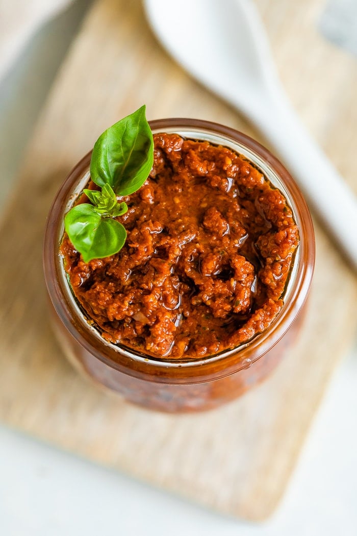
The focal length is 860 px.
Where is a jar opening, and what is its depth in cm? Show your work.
Location: (296, 263)
Endpoints: (174, 365), (245, 136)
Size in the image = √((245 - 174)² + (365 - 136)²) = 240 px
Real size ≈ 7.4 cm
Distance from the camera = focal length × real size / size in the image = 860 × 7.4 / 240 = 26.5 cm
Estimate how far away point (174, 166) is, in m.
0.260
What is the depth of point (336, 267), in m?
0.323
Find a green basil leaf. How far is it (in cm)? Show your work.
Location: (123, 154)
Endpoints: (111, 186), (144, 105)
Size in the image = √((144 - 111)² + (186 - 105)²) = 87 px
Real size ≈ 2.6 cm
Distance from the camera = focal length × real size / size in the image = 860 × 2.6 / 87 = 25.7 cm
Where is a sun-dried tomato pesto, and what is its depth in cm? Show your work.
Location: (191, 256)
Endpoints: (117, 342), (260, 172)
Size in the image = √((260 - 117)² + (342 - 172)²) = 222 px
Real size ≈ 6.5 cm
Distance from the camera = focal length × real size / size in the image = 860 × 6.5 / 222 = 25.2 cm
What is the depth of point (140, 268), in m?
0.253
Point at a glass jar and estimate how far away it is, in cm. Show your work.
Location: (182, 372)
Endpoints: (114, 389), (281, 164)
Size in the image = √((281 - 114)² + (389 - 164)²) = 280 px
Real size ≈ 8.8 cm
Distance from the camera = focal length × real size / size in the image = 860 × 8.8 / 280 = 27.0 cm
